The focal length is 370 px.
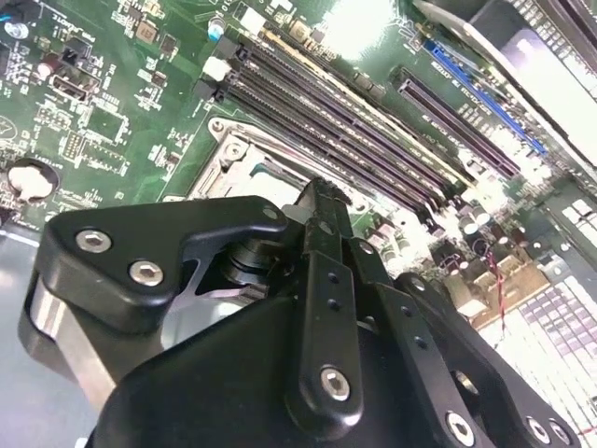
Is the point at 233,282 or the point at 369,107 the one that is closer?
the point at 233,282

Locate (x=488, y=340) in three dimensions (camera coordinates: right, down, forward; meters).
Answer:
(0.126, 0.078, 0.241)

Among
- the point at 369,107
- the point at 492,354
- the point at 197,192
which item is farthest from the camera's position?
the point at 197,192

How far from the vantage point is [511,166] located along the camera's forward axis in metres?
0.196

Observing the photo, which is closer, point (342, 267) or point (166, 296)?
point (166, 296)

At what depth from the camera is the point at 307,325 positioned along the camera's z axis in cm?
7.3

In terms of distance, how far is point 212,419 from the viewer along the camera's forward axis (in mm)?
55

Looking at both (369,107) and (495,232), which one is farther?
(495,232)

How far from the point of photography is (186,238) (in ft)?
0.275

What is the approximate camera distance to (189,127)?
18.1 cm

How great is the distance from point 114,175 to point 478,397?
0.620 ft

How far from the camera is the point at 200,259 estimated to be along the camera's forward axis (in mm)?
92

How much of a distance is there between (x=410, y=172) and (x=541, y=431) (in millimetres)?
149

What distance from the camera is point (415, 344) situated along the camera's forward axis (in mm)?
80

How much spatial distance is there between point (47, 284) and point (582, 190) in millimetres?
256

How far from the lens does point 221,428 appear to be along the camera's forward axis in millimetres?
54

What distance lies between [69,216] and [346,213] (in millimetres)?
95

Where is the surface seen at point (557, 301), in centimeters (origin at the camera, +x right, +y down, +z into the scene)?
(15.4, 4.7, 21.6)

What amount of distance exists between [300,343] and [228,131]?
135mm

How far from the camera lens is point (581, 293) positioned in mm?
207

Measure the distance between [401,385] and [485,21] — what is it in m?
0.093

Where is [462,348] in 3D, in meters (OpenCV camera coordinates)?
(0.043, 0.033, 0.096)

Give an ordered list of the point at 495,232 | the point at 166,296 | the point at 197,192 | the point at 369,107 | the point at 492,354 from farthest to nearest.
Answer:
the point at 495,232
the point at 197,192
the point at 369,107
the point at 492,354
the point at 166,296
